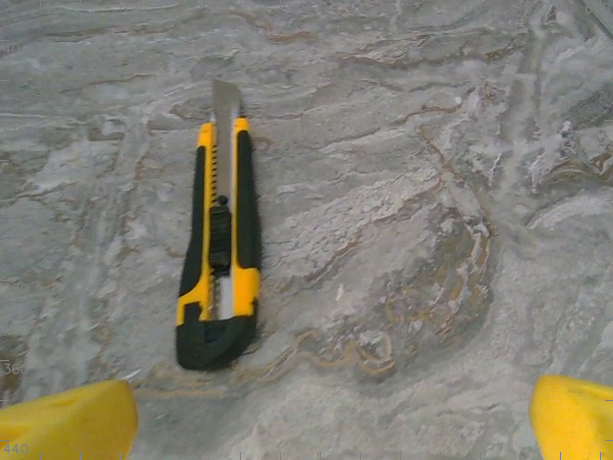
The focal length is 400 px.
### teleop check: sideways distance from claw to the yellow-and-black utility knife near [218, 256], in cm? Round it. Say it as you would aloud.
Six centimetres left.

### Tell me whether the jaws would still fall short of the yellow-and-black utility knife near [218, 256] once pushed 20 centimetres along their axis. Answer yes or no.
No.

